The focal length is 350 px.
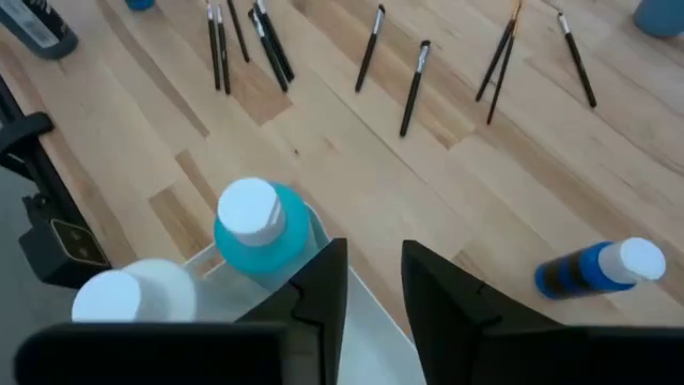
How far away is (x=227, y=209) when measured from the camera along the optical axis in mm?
152

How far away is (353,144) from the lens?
1.173 ft

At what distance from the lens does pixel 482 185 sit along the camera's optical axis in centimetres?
34.1

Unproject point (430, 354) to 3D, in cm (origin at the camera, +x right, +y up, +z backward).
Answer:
(2.0, -3.7, -8.0)

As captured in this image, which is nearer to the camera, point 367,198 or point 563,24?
point 367,198

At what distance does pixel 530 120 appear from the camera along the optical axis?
37.1 cm

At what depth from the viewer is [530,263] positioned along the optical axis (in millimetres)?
311

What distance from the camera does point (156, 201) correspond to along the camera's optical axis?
0.33 m

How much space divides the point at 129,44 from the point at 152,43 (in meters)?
0.03

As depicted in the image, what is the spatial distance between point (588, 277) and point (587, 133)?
0.19m

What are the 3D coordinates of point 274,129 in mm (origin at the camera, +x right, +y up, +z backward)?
(-72, 67, -365)

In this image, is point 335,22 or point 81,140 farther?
point 335,22

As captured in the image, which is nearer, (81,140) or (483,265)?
(483,265)

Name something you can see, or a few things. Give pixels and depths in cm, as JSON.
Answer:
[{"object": "blue bottle", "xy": [262, 231], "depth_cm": 15.1}, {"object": "whitish bottle", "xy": [122, 294], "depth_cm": 13.9}]

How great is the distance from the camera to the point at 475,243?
1.044 ft

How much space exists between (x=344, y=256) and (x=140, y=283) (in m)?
0.10

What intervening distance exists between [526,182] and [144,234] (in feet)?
1.21

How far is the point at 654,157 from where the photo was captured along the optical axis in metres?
0.35
